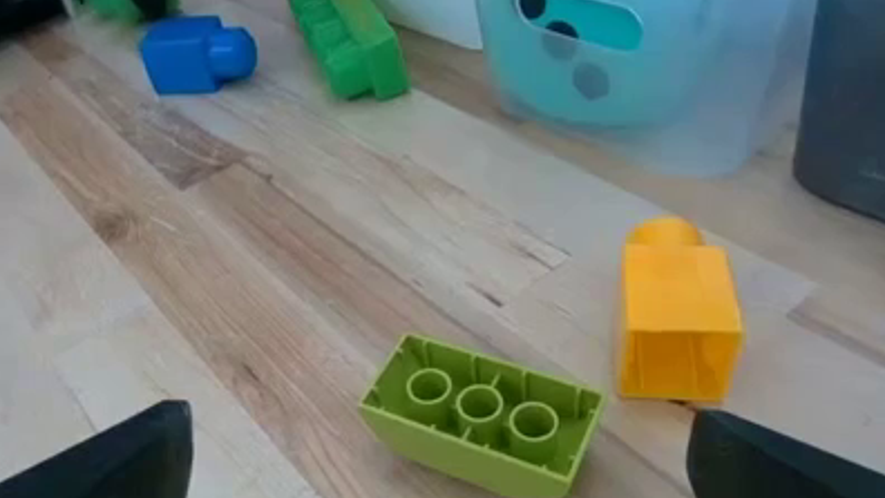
**Question:** Is it wrong to say the yellow brick at (678, 309) isn't to the left of the lime green brick at (481, 418)?
[a] no
[b] yes
**Answer:** a

**Question:** Which side of the yellow brick at (678, 309) is the midpoint between the yellow brick at (678, 309) and the lime green brick at (481, 418), left or right?
[a] right
[b] left
**Answer:** b

